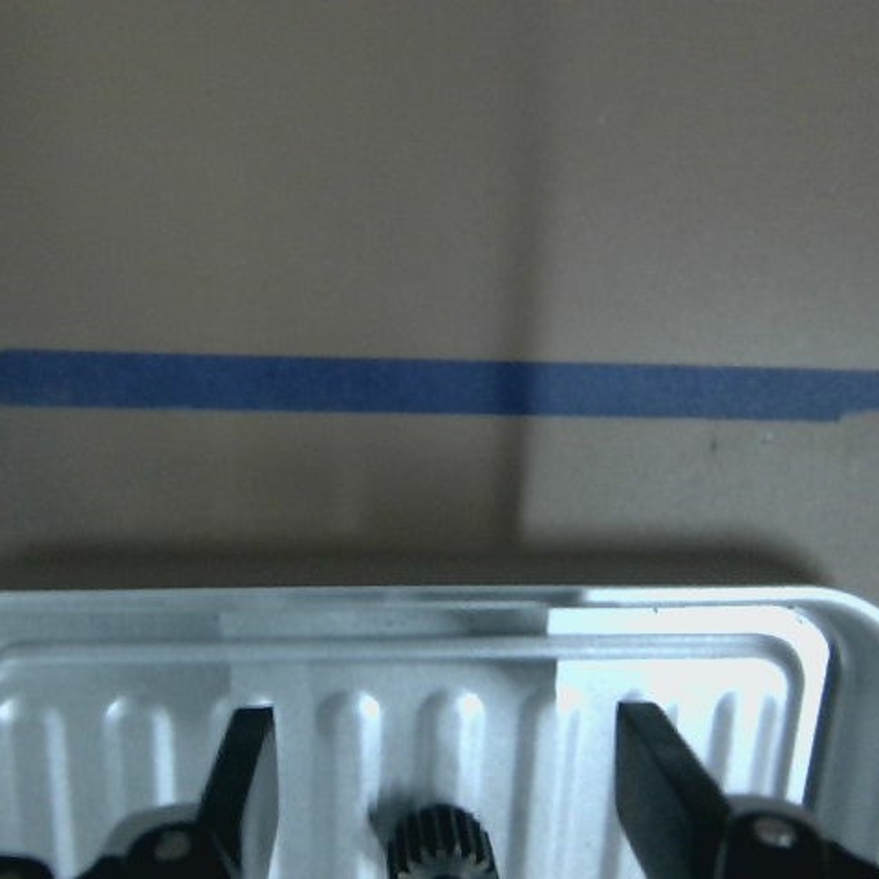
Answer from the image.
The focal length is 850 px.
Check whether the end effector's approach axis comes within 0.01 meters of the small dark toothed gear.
No

